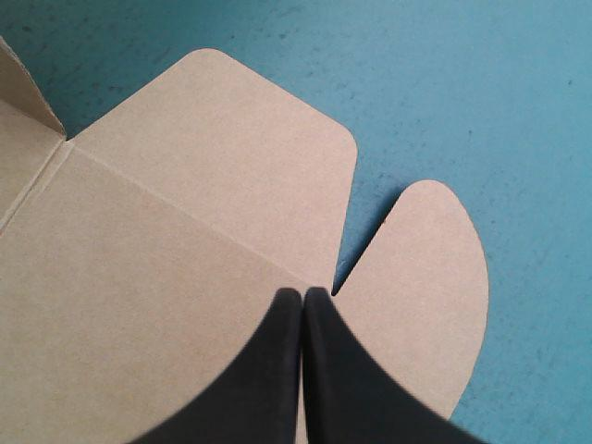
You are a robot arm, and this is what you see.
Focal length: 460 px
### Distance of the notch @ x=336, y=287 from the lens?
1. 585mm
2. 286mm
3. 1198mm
2. 286mm

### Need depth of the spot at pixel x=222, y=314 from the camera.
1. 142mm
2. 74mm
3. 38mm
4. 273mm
4. 273mm

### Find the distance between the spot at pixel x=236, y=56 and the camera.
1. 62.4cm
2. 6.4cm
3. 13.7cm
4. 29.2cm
4. 29.2cm

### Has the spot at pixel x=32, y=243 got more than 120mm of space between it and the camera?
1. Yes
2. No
1. Yes

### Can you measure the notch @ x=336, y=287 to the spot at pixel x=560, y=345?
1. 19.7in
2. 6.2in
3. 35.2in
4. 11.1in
2. 6.2in

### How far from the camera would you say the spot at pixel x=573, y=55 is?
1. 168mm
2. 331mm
2. 331mm

